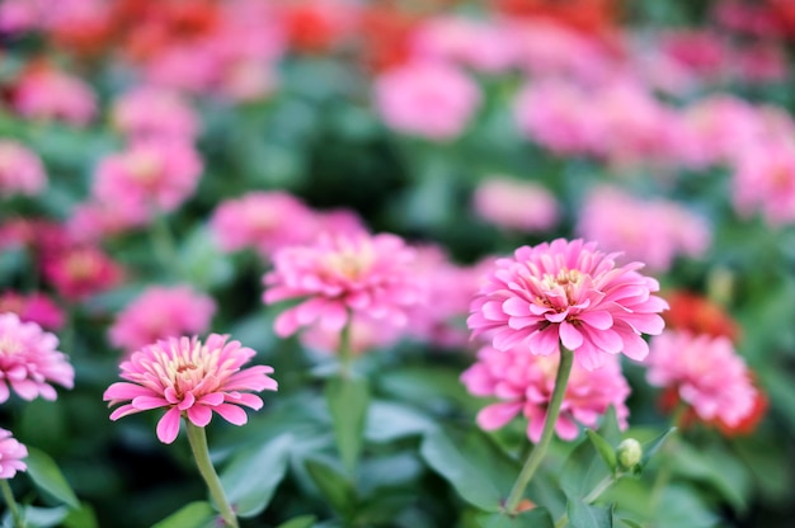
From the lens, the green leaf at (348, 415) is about 51.5 centimetres away.
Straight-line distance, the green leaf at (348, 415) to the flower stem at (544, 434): 10.9 centimetres.
